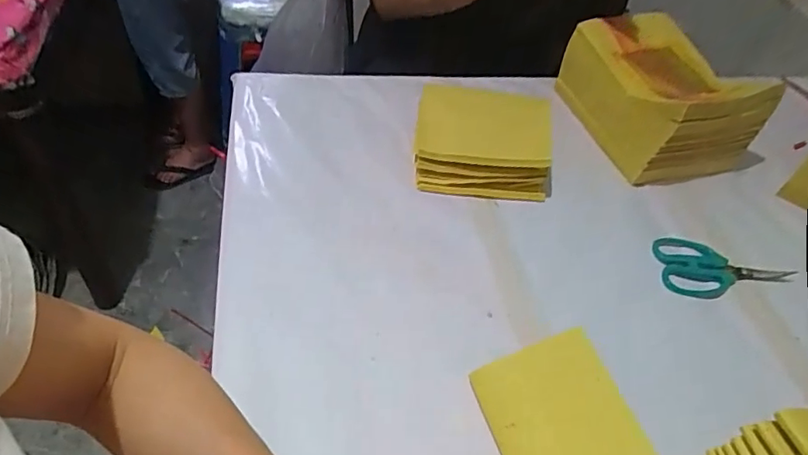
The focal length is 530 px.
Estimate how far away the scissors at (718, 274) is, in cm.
61.3
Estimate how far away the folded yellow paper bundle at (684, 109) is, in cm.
73.9
